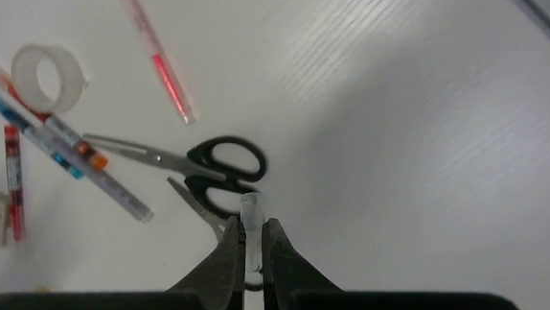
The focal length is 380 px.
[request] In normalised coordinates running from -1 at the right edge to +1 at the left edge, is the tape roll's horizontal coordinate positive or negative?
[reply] positive
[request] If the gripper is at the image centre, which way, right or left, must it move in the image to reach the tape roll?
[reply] left
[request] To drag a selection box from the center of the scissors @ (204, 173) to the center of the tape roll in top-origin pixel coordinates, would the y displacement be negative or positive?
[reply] negative
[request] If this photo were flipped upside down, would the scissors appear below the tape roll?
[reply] no
